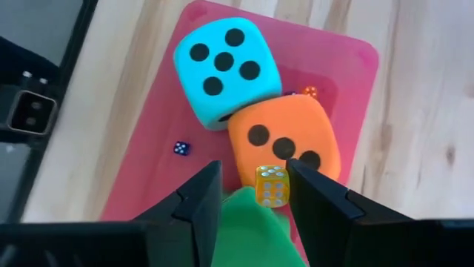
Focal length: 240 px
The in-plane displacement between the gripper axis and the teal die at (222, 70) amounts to 21 millimeters left and 33 millimeters up.
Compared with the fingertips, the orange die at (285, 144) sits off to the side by 28 millimeters right.
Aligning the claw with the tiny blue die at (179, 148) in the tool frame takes 73 millimeters left and 55 millimeters down.
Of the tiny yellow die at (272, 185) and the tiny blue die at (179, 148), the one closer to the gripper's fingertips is the tiny yellow die.
